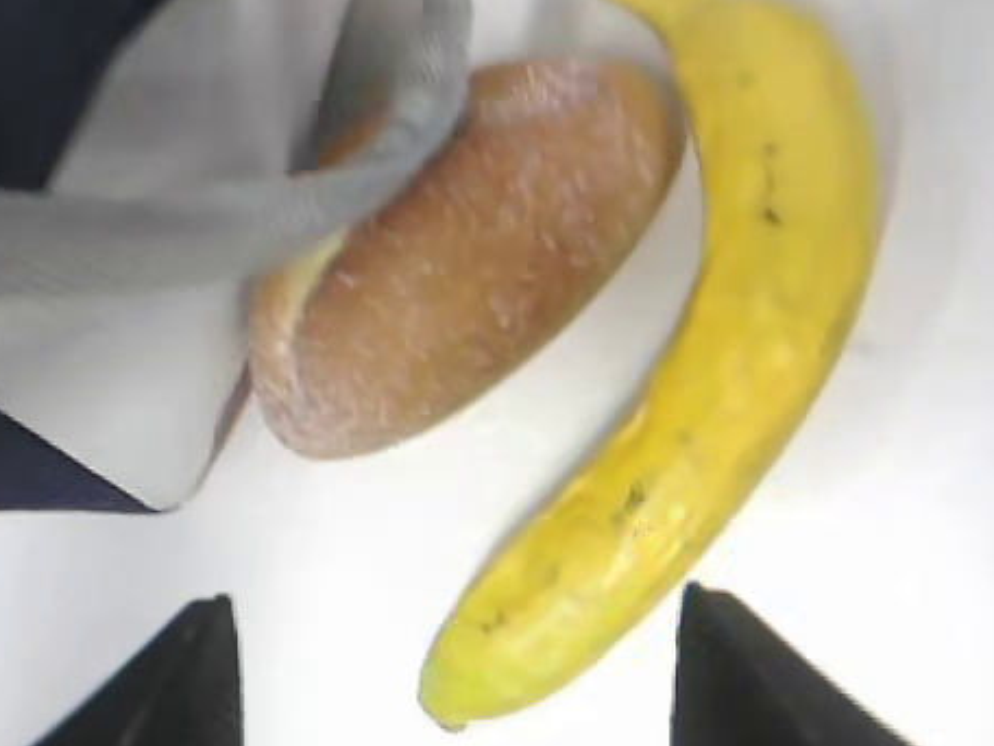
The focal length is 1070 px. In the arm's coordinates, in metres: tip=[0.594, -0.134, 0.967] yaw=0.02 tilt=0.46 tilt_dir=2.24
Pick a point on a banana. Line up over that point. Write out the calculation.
Banana: pixel (580, 598)
Spot straight below the gripper: (602, 520)
Error right in the picture ≈ -0.004 m
Error up in the picture ≈ -0.019 m
Picture right, in the arm's axes = (cos(yaw), sin(yaw)) = (cos(0.02), sin(0.02)) = (1.000, 0.020)
Picture up, in the arm's axes = (-sin(yaw), cos(yaw)) = (-0.020, 1.000)
Move = error right · picture right + error up · picture up = -0.004 · (1.000, 0.020) + (-0.019) · (-0.020, 1.000) = (-0.004, -0.019) m
Goal = tip + move = (0.594, -0.134) + (-0.004, -0.019) = (0.590, -0.153) m
Length of the move = √((-0.004)² + (-0.019)²) = 0.019 m
Lined up to begin with (within 0.02 m)? 0.019 < 0.02, so yes
